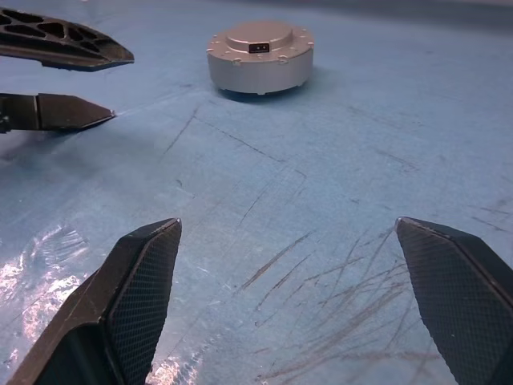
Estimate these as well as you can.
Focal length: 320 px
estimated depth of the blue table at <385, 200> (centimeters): 18.0
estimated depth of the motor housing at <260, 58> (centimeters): 25.1
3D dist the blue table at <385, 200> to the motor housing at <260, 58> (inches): 5.9
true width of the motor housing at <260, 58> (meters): 0.088
